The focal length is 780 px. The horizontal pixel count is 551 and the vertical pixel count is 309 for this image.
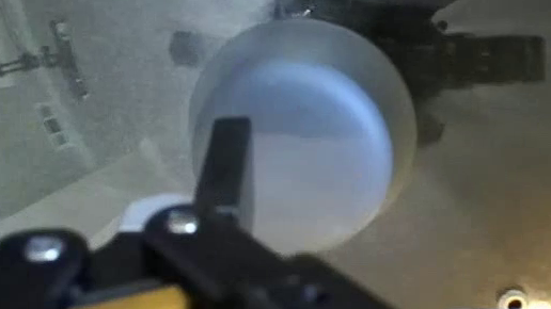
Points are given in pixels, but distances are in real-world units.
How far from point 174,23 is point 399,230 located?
99 mm

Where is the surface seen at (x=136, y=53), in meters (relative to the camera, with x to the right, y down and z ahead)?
(-0.045, -0.033, 0.254)

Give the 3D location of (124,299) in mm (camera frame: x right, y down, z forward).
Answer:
(-21, 20, 115)

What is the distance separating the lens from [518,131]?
24.1 centimetres

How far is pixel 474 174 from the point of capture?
0.247 meters

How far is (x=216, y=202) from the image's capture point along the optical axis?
127 millimetres

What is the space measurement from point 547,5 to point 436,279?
9.6cm

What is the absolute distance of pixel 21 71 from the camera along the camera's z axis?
262 mm

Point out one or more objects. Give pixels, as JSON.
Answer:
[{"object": "knob", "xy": [318, 145]}]

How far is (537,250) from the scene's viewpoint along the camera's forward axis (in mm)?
252

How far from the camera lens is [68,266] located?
4.28 inches

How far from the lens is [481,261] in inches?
10.08

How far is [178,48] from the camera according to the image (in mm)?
251

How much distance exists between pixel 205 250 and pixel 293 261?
1.6 centimetres

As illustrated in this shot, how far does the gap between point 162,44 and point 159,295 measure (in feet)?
0.489
